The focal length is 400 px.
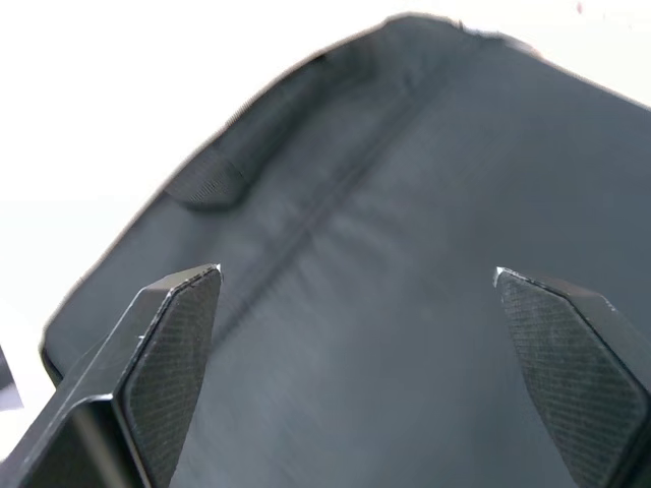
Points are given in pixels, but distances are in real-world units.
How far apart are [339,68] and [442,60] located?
0.292 feet

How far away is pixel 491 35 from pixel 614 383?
1.215 ft

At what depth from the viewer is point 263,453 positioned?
18.5cm

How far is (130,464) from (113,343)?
0.062ft

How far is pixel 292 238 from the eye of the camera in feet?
0.829

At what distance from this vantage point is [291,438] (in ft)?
0.617

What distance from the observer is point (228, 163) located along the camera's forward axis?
0.870 feet

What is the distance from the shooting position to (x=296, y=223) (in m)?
0.257

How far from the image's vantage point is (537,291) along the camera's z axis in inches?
3.37

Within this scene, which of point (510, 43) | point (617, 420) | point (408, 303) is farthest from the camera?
point (510, 43)

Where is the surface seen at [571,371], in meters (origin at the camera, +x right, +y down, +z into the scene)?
(0.046, 0.024, 0.074)

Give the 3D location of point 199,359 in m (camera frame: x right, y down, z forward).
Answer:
(-0.027, 0.025, 0.086)

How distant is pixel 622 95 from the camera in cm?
31.7

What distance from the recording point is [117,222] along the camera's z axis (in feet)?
0.860

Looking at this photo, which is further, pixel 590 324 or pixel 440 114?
pixel 440 114

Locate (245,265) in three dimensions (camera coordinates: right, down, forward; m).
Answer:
(-0.049, 0.014, 0.243)

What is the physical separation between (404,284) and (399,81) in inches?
6.58

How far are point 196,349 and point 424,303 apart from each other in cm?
16.0

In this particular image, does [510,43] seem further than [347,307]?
Yes

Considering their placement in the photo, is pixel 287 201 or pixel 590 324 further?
pixel 287 201

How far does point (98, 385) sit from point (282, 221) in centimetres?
20.2

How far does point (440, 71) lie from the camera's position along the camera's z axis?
31.6cm

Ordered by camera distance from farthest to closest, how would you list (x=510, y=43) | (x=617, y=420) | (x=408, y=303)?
(x=510, y=43) > (x=408, y=303) > (x=617, y=420)
